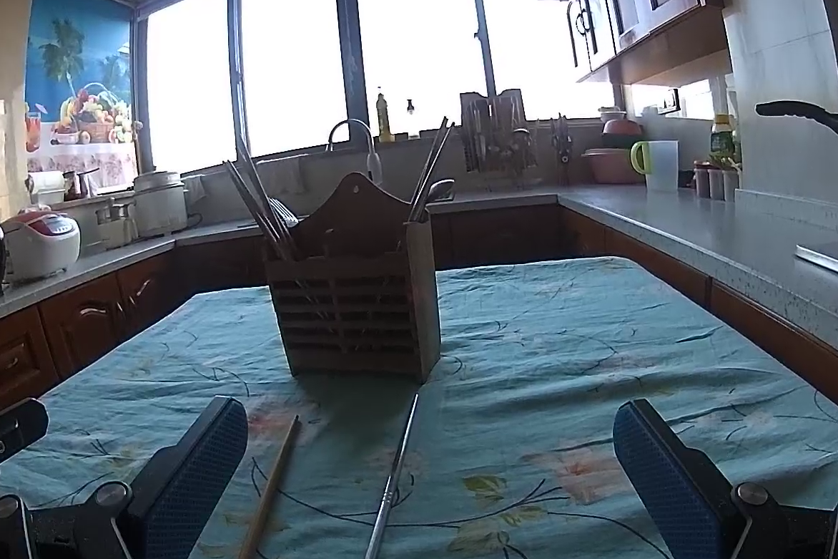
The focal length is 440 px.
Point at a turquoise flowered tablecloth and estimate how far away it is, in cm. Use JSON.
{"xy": [561, 396], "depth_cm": 32.2}
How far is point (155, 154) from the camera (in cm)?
219.0
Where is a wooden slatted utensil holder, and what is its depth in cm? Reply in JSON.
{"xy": [356, 309], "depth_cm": 38.0}
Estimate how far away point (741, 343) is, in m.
0.342
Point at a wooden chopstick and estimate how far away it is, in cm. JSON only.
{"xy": [255, 535], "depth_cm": 20.1}
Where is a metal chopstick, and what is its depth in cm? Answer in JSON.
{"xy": [383, 507], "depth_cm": 22.6}
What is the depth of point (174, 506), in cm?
6.5
